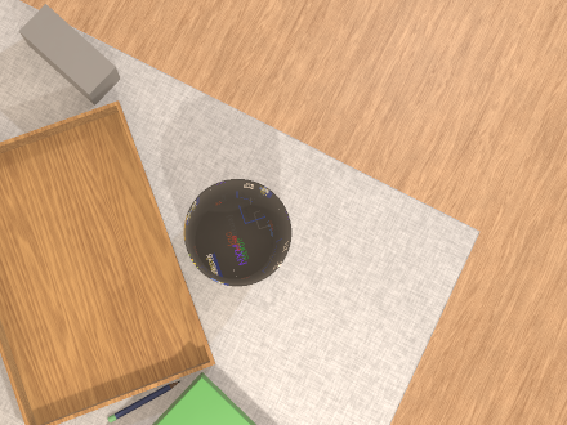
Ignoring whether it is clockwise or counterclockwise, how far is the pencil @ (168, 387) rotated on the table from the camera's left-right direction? 29°
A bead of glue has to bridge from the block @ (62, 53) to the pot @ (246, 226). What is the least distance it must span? 19.0 cm
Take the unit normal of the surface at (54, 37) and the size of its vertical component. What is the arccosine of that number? 0°
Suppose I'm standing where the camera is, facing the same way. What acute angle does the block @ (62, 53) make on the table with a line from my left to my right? 42°
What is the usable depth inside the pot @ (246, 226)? 10.0 cm
